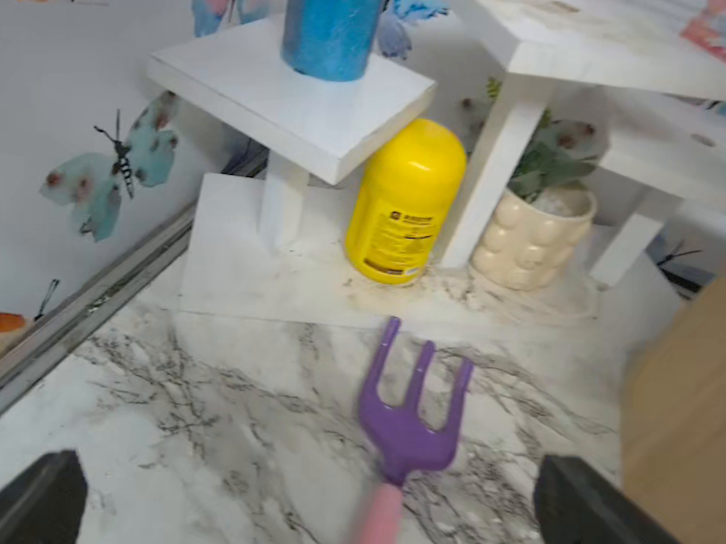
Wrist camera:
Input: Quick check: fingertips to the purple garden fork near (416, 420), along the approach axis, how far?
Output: Looks like 0.170 m.
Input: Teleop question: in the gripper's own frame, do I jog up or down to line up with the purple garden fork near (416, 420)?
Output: Move down.
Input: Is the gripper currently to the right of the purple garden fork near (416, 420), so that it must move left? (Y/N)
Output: N.
